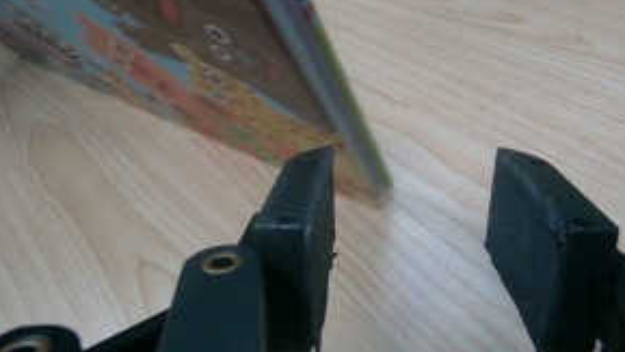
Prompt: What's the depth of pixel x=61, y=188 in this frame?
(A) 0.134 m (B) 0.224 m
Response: B

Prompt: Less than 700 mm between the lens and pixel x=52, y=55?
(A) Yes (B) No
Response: A

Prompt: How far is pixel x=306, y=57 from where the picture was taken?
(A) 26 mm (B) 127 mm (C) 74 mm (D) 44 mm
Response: B

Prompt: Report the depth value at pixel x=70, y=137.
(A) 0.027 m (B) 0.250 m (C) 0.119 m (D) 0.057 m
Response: B

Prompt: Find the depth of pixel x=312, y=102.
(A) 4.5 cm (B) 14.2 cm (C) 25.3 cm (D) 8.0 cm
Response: B

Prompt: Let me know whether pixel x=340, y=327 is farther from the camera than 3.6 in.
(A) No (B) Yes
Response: B

